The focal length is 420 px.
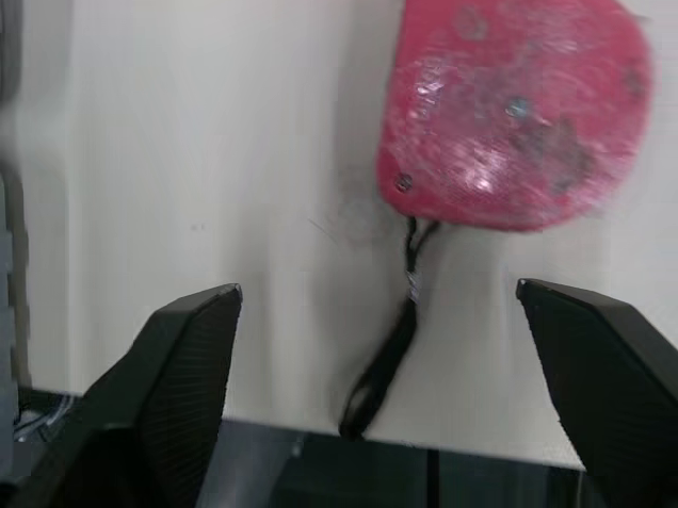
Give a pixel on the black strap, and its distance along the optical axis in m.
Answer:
(385, 361), 0.123 m

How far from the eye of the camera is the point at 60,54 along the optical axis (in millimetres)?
135

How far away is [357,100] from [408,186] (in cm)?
2.8

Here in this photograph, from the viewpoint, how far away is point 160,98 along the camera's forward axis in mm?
131

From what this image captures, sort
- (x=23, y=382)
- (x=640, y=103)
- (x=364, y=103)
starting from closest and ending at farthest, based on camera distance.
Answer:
(x=640, y=103) → (x=364, y=103) → (x=23, y=382)

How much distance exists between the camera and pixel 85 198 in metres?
0.138

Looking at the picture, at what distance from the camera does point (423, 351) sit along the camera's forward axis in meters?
0.121

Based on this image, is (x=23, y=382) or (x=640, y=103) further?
(x=23, y=382)

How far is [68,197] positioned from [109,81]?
0.040 metres

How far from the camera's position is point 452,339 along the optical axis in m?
0.118

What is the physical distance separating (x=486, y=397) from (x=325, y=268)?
2.31 inches

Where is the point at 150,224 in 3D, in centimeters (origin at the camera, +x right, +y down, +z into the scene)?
(-6.1, -1.0, 13.5)

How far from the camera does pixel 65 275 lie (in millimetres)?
142

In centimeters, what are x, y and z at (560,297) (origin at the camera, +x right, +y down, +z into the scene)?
(4.4, 0.9, 8.3)

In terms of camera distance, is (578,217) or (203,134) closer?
(578,217)

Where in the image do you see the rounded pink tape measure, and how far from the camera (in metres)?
[514, 117], 0.102 metres

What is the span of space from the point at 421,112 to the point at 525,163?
0.096 ft

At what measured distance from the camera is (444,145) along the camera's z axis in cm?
10.9

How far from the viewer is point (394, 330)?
121mm
